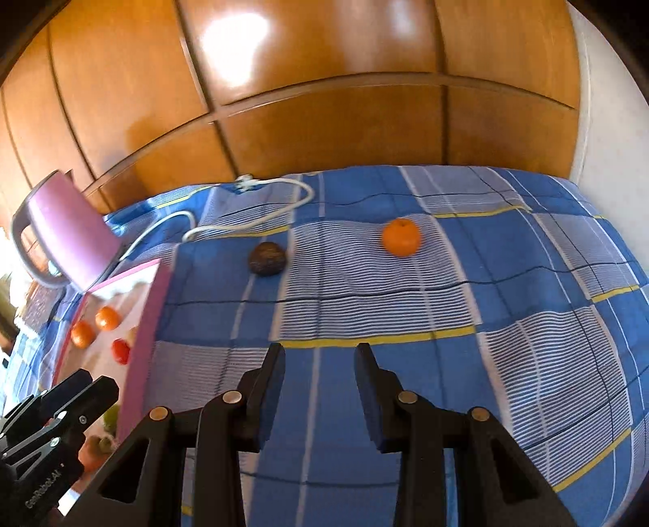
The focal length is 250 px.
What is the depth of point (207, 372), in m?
0.193
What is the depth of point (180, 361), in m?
0.204
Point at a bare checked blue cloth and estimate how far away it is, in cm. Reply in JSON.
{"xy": [467, 324], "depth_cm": 17.6}
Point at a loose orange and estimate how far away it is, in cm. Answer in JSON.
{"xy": [400, 237], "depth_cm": 22.7}
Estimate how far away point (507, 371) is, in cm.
13.7
